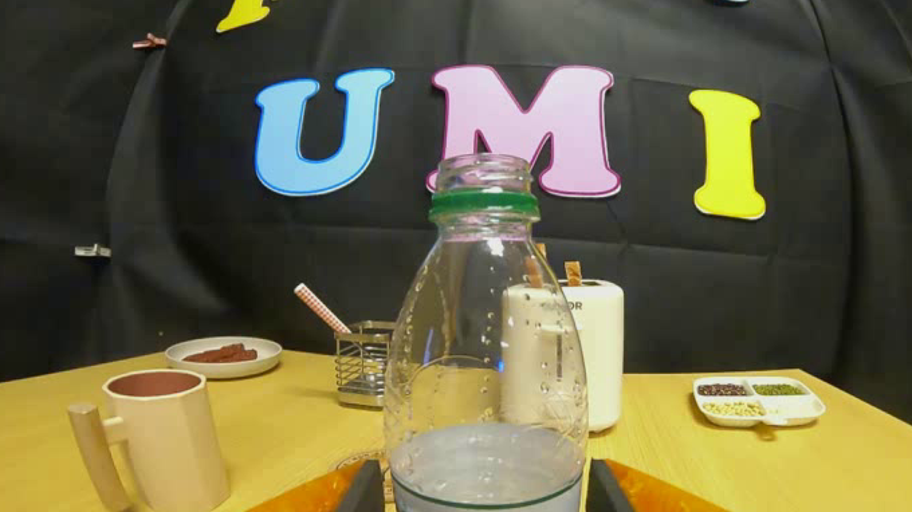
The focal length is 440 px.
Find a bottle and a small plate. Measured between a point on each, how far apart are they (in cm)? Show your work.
Bottle: pixel (486, 421), depth ≈ 11.2 cm
Small plate: pixel (217, 371), depth ≈ 55.8 cm
Offset in the image plane ≈ 41.4 cm
Depth offset = 55.8 - 11.2 = 44.6 cm
Total distance = sqrt(offset in the image plane^2 + depth offset^2) = sqrt(41.4^2 + 44.6^2) = 60.9 cm
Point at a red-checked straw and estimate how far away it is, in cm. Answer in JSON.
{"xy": [301, 291], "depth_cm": 45.6}
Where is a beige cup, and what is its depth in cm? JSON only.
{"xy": [158, 398], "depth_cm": 21.7}
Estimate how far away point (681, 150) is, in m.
0.72
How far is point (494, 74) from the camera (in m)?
0.75
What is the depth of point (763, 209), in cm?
70.6
